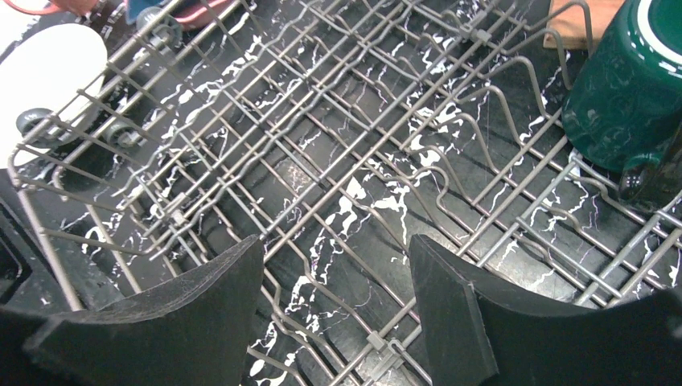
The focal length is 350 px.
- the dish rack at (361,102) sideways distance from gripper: 22 mm right.
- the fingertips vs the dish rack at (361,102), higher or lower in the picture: Lower.
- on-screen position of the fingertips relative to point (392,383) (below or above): Above.
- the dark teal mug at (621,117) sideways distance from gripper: 160 mm right.
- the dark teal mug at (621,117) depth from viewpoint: 193 mm.
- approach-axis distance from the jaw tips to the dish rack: 179 mm.
